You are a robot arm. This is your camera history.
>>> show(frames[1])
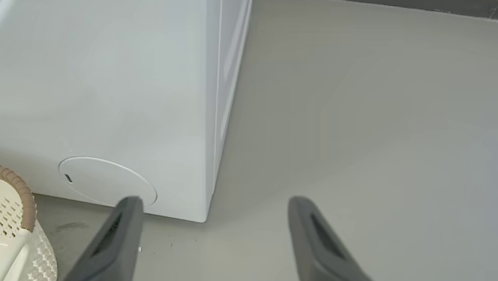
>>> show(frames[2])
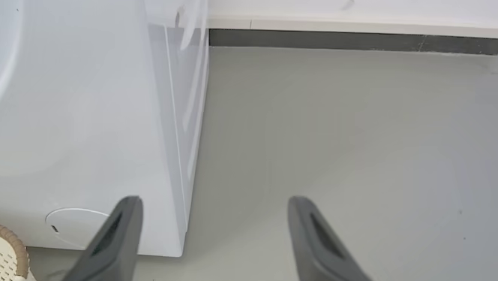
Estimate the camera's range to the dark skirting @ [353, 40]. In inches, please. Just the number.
36.2
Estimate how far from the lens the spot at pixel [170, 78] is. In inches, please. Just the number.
13.9
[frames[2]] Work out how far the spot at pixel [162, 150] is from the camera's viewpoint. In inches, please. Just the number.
13.4
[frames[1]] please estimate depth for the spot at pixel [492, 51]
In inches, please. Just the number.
30.4
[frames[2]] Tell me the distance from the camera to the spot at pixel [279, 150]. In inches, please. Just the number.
27.4
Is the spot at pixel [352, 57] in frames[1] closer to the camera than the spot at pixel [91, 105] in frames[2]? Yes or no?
No
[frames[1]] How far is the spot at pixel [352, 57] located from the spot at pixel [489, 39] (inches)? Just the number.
11.4
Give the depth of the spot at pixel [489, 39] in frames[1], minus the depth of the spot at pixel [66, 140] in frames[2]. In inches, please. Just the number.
18.3
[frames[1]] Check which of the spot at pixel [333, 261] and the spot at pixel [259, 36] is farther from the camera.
spot at pixel [259, 36]
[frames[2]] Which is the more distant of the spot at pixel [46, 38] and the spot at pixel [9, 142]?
spot at pixel [9, 142]
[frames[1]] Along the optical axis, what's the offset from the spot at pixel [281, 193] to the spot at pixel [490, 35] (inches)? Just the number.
11.0
